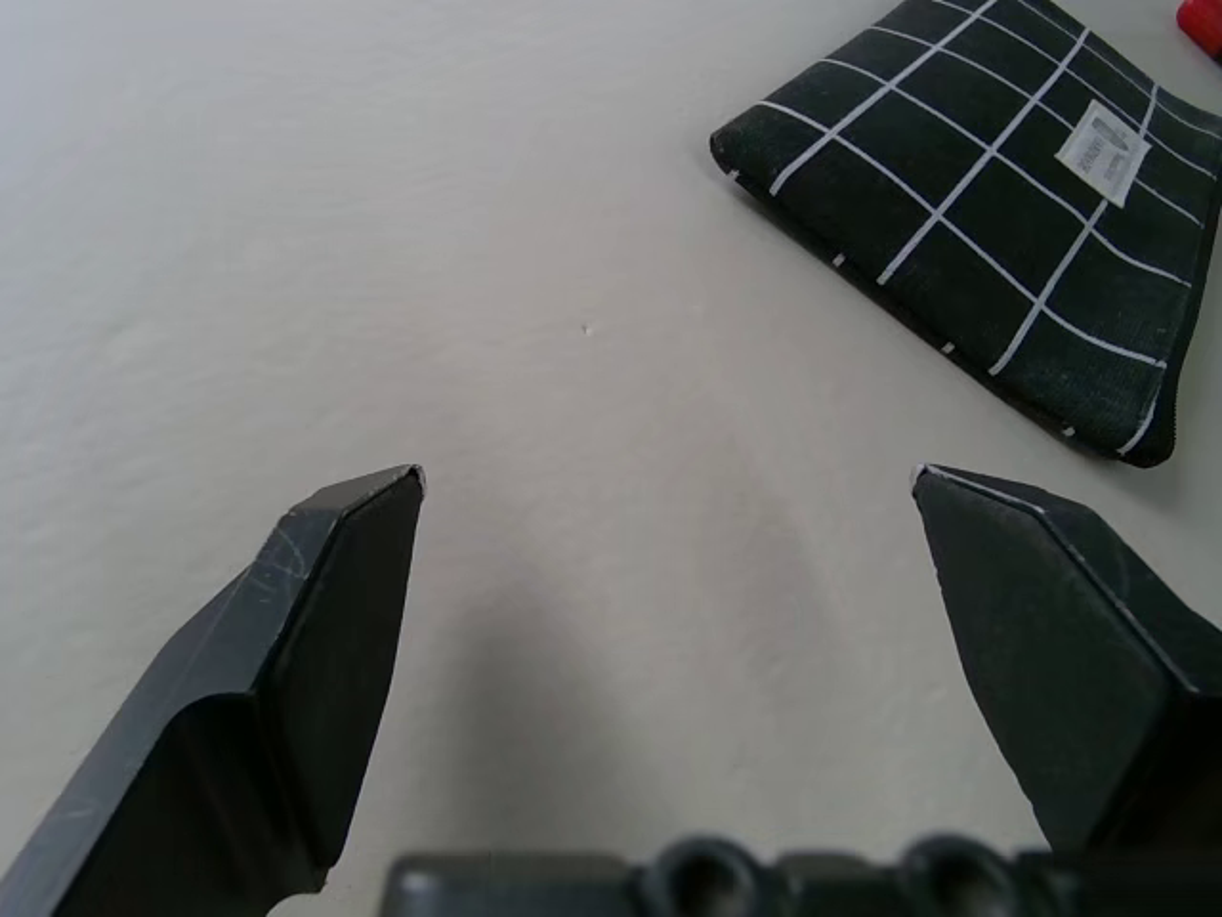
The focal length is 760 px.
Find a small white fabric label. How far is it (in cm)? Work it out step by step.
Position in the image: (1104, 151)
Opposite edges: (1076, 130), (1135, 174)
Size in pixels = √((1135 - 1076)² + (174 - 130)²) = 74 px
Real size ≈ 2.3 cm
Distance = focal length × real size / size in pixels = 760 × 2.3 / 74 = 23.6 cm
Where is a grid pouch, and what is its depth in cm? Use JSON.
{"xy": [978, 161], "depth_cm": 21.4}
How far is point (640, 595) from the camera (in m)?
0.133
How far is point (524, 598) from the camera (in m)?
0.127
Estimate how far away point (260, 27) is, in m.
0.178
